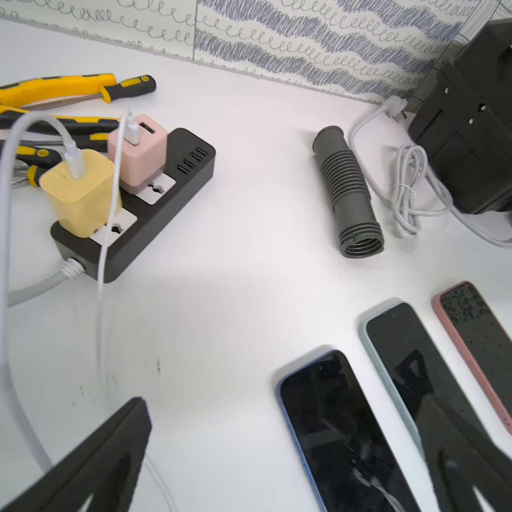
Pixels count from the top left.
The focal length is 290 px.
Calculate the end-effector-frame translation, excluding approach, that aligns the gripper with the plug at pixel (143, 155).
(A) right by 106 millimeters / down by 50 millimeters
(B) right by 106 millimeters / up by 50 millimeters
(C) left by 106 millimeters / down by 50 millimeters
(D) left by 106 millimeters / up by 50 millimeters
(D) left by 106 millimeters / up by 50 millimeters

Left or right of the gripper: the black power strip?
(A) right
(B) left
(B) left

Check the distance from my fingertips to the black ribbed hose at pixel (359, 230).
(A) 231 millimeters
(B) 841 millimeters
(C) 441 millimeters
(A) 231 millimeters

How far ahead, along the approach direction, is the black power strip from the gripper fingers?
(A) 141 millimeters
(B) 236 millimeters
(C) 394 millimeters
(B) 236 millimeters

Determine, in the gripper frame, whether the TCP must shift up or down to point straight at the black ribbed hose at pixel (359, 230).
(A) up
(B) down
(B) down

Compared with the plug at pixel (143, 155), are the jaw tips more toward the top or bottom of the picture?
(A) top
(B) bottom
(B) bottom

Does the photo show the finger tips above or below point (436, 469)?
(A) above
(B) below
(A) above

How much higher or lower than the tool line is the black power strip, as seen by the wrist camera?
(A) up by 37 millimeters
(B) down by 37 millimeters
(A) up by 37 millimeters

